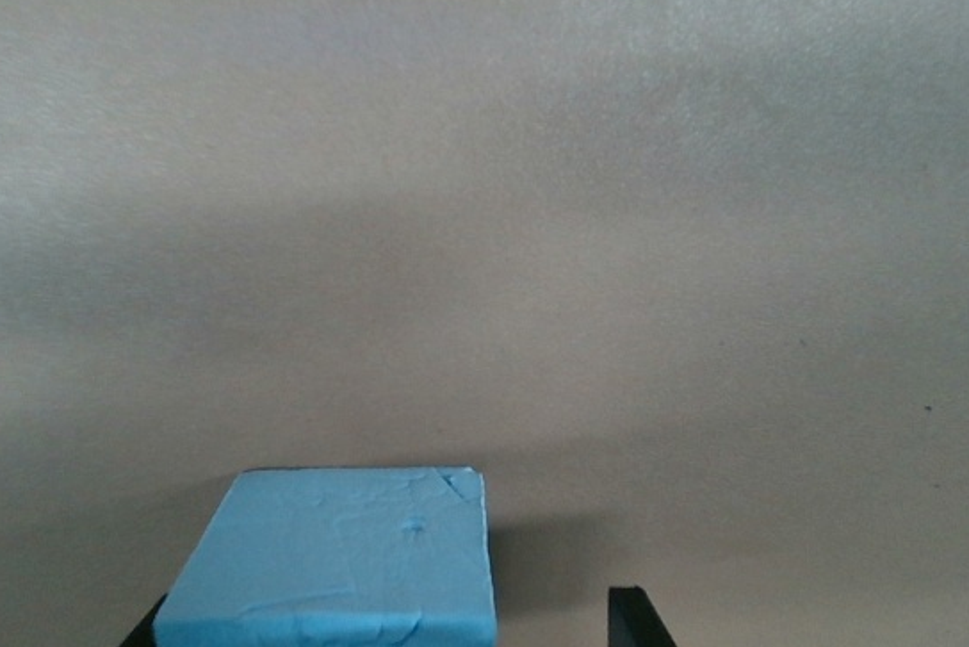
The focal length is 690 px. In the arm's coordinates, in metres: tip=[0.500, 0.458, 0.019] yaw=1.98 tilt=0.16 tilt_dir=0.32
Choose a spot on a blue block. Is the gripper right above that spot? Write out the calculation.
Blue block: pixel (326, 619)
Going straight down, the gripper lands at: (406, 601)
Offset right in the image ≈ -0.011 m
Offset up in the image ≈ 0.024 m (measured in the arm's xy plane; from this camera angle, the point appears below the landing spot)
Image right, in the arm's axes = (cos(yaw), sin(yaw)) = (cos(1.98), sin(1.98)) = (-0.398, 0.917)
Image up, in the arm's axes = (-sin(yaw), cos(yaw)) = (-0.917, -0.398)
Move = offset right × image right + offset up × image up = -0.011 × (-0.398, 0.917) + 0.024 × (-0.917, -0.398) = (-0.018, -0.020) m
Target = tip + move = (0.500, 0.458) + (-0.018, -0.020) = (0.482, 0.438) m
Distance to move = √((-0.018)² + (-0.020)²) = 0.027 m
Lined up (within 0.02 m)? 0.027 ≥ 0.02, so no
